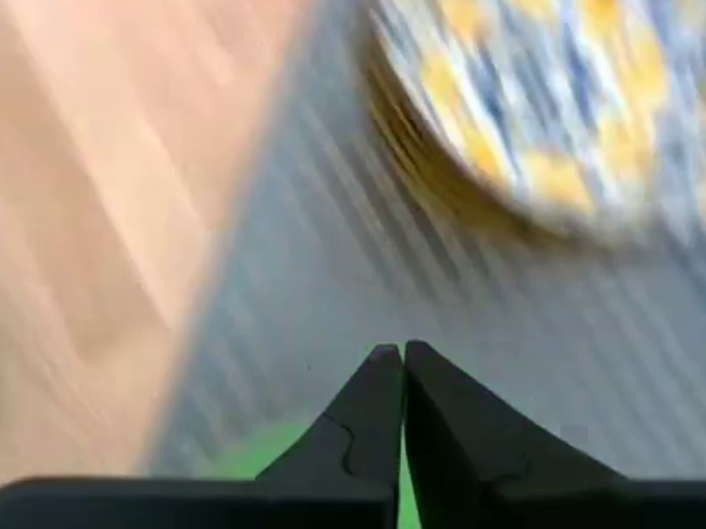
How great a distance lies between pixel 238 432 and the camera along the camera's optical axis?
0.298m

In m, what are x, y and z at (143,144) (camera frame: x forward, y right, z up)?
(0.329, -0.124, 0.070)

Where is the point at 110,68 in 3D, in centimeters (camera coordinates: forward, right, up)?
(33.7, -14.7, 11.9)

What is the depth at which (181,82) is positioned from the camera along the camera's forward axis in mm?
340

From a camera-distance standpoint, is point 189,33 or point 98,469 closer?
point 98,469

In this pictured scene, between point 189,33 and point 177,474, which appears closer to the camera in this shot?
point 177,474

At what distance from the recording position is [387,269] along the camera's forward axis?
32.7cm

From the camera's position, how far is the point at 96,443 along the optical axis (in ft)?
0.949

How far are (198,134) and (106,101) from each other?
0.192 ft

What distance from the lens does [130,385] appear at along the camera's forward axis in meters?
0.297

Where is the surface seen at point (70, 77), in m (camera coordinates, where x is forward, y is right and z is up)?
(0.334, -0.170, 0.113)

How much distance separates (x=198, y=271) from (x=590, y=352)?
23.1cm

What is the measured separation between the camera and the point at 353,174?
1.108 ft

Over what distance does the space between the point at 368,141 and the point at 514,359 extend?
0.156 metres

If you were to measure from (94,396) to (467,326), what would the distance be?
20.8cm

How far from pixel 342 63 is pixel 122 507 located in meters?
0.350

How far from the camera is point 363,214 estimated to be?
1.092ft

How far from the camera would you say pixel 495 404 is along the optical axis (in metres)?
0.077

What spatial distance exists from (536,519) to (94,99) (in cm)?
35.2

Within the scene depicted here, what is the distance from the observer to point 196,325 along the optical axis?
0.308m
